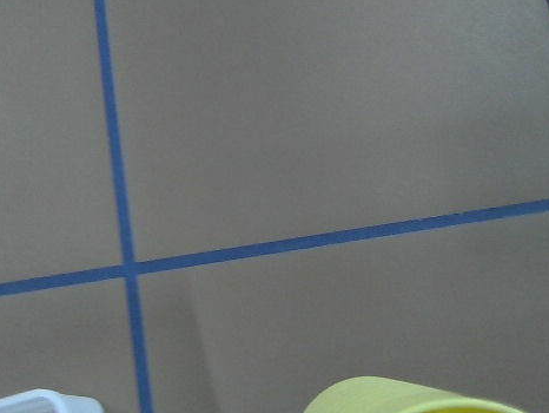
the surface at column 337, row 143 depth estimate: 45.9 centimetres
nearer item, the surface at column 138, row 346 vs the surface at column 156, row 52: the surface at column 138, row 346
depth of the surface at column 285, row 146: 45.8 centimetres
